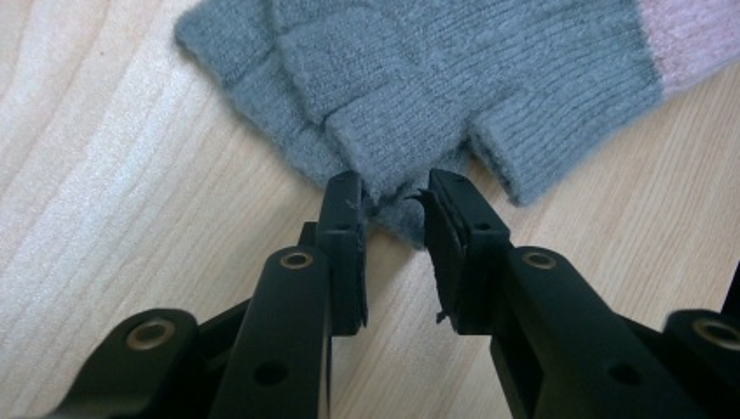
The camera's distance to the point at <705, 112> is greater than its distance to the glove at pixel <452, 79> by 1.4 in.
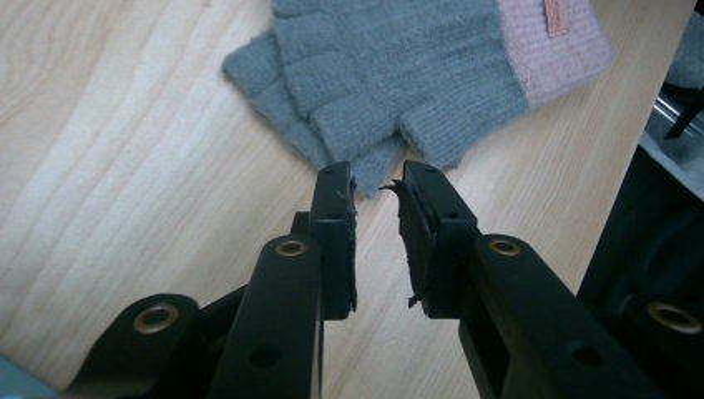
The camera's distance to the point at <568, 205> is greater than its distance to the point at <268, 218> by 1.2 in.
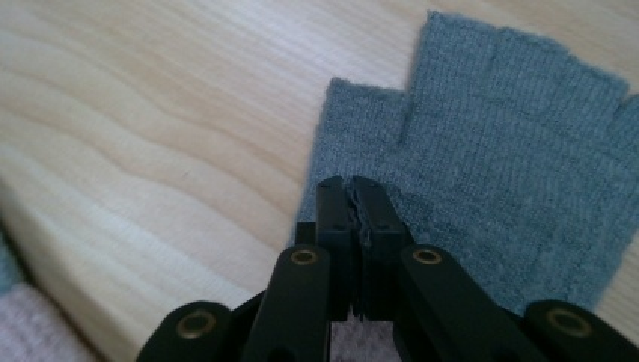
The camera's distance to the point at <64, 236> is greater than its distance to the grey knitted gloves at pixel <526, 196> by 1.2 in.
